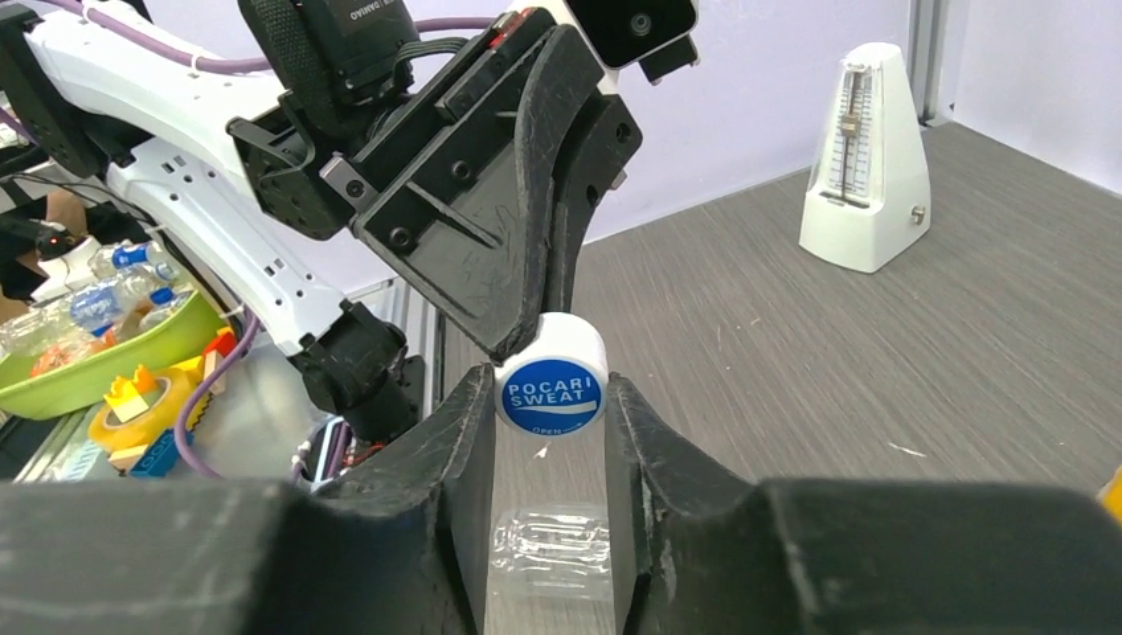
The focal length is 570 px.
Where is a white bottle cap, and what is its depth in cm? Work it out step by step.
Location: (551, 380)
Edge pixels: (551, 314), (551, 435)
Size in pixels = 435 - 314 = 121 px
Actual size ≈ 3.0 cm
Distance from the camera = focal length × actual size / size in pixels = 570 × 3.0 / 121 = 14.1 cm
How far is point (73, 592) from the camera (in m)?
0.031
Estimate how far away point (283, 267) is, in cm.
48.1
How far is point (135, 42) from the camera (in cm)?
35.0
